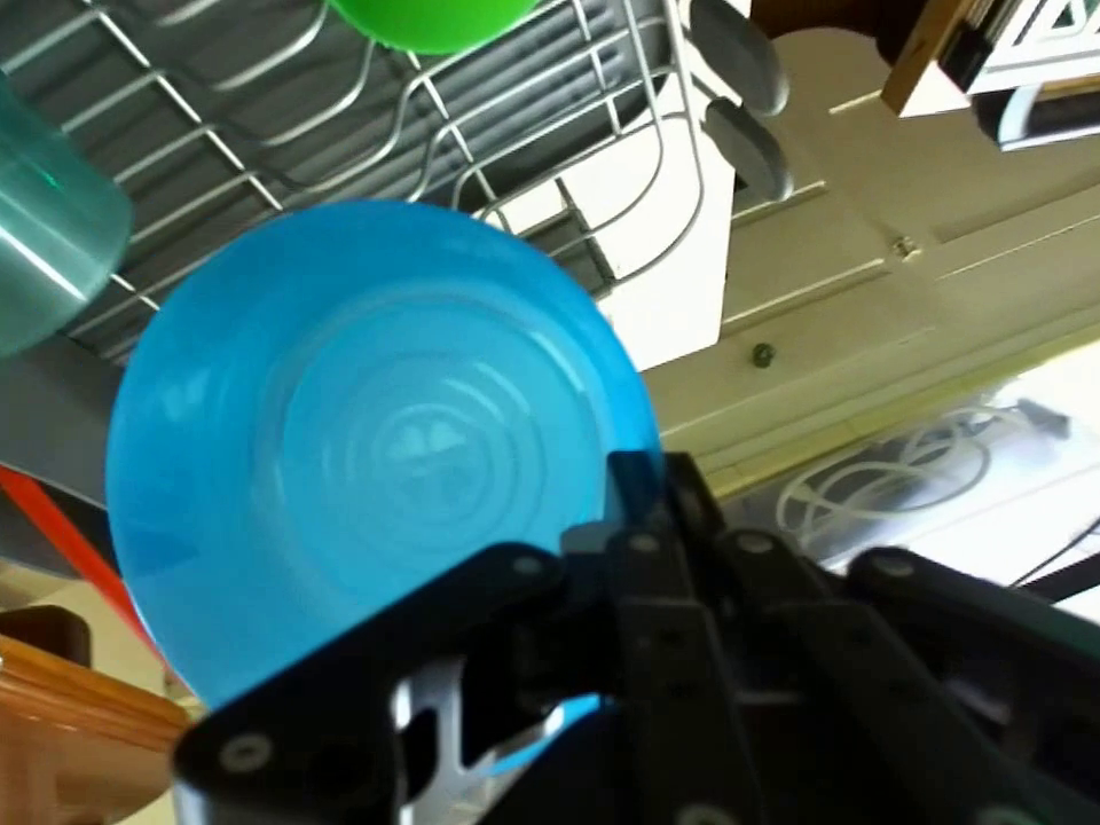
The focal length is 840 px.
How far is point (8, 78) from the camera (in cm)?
31.1
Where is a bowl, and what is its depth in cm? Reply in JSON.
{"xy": [394, 437], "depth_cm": 18.9}
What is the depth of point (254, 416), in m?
0.18
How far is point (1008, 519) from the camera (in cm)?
97.4
